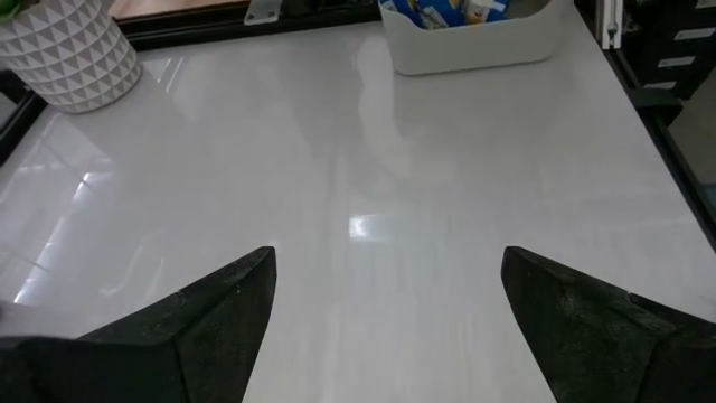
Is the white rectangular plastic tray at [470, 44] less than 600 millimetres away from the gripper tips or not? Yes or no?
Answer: Yes.
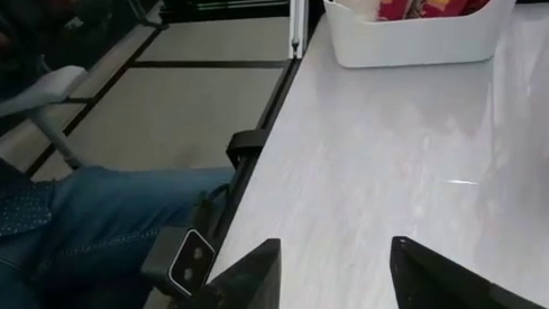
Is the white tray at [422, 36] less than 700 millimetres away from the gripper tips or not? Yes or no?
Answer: Yes.
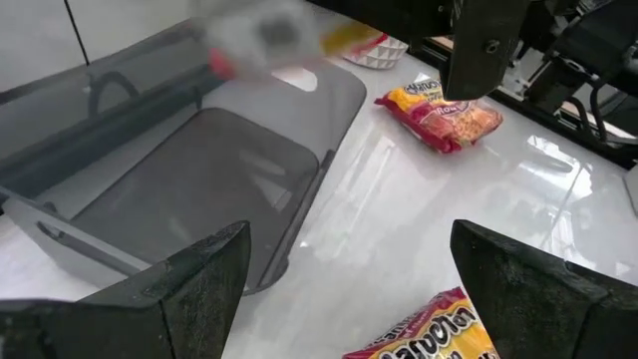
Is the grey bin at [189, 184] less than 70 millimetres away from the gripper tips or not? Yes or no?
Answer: No.
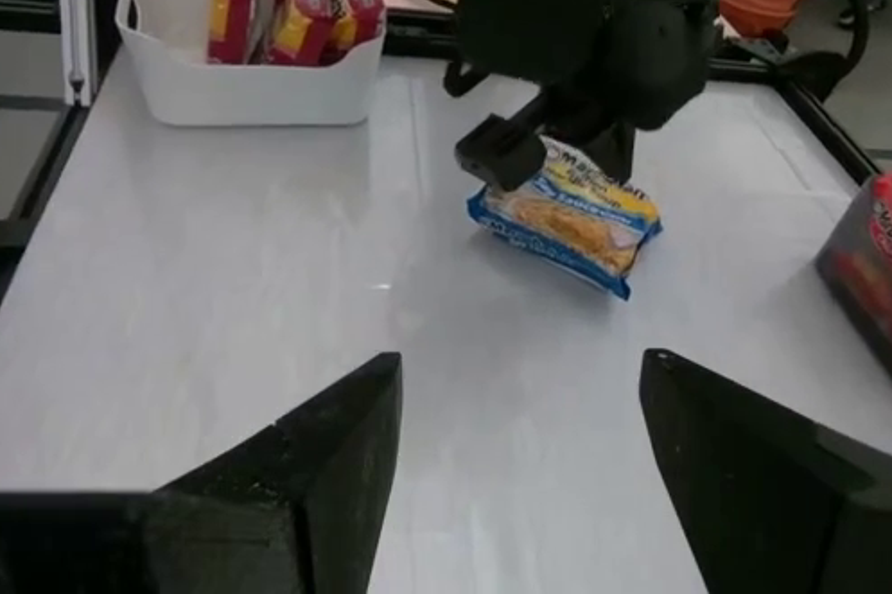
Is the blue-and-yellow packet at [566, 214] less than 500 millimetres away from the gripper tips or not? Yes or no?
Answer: Yes.
